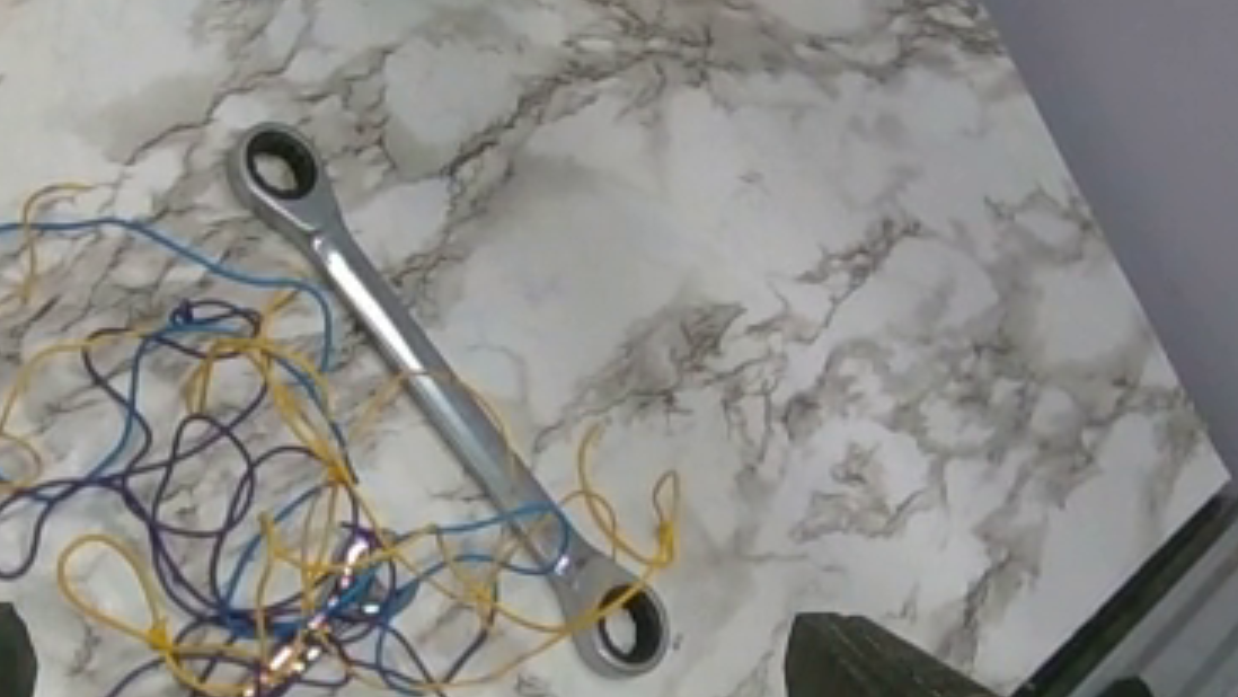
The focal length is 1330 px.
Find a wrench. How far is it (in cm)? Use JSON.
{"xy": [279, 181], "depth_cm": 45.7}
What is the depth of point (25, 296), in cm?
39.9
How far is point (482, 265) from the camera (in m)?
0.495
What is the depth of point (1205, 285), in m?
0.732
